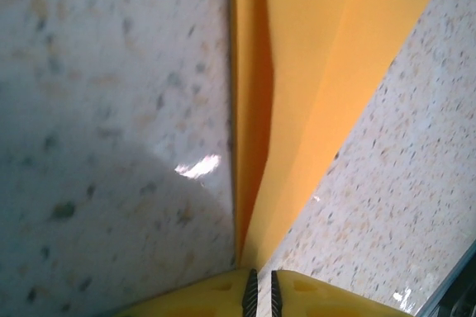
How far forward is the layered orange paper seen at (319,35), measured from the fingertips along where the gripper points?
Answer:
2 centimetres.
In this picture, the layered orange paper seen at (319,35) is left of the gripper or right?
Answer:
Right.
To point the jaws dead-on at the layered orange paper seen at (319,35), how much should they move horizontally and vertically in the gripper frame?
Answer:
Right: 1 centimetre, up: 7 centimetres.
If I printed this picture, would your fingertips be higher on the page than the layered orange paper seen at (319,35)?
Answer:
No.
